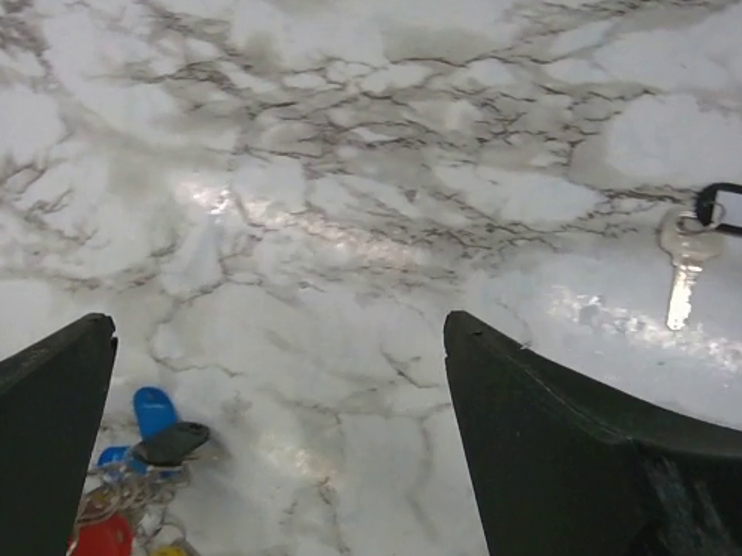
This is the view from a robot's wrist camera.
1. Is the straight-line separation between the black key at x=170, y=445 and the gripper's fingertips more than 200 mm?
A) Yes B) No
B
2. Looking through the camera, how would the black key at x=170, y=445 have to move, left/right, up/down and forward/back, to end up at the red key at x=104, y=547?
A) left 18 mm; up 29 mm; back 39 mm B) left 18 mm; down 29 mm; back 39 mm
B
